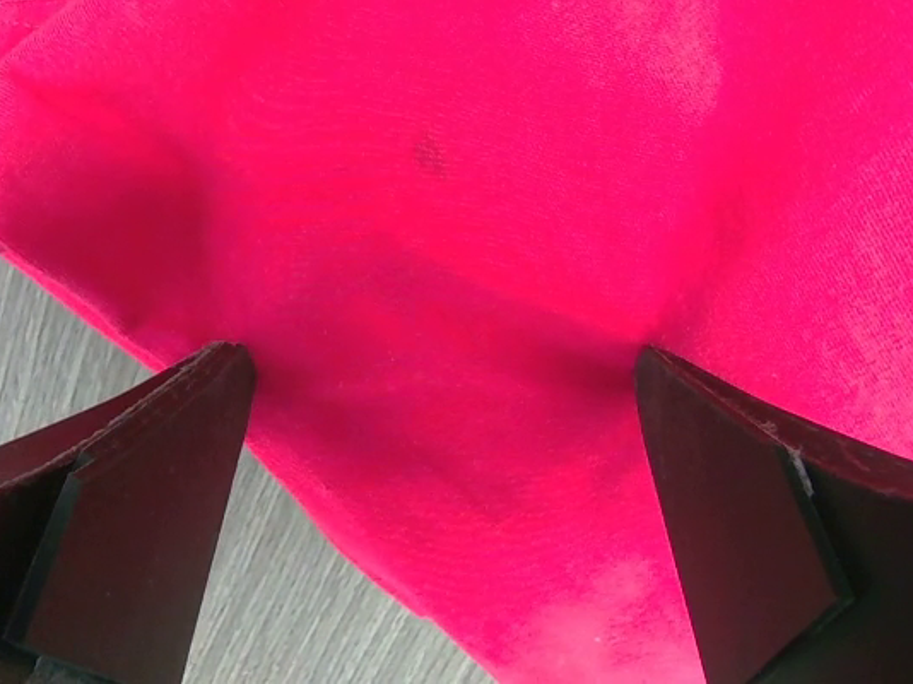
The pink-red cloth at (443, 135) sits 4.9 cm from the gripper's fingertips.
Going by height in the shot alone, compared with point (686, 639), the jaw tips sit higher.
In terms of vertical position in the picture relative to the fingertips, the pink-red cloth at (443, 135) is further up.
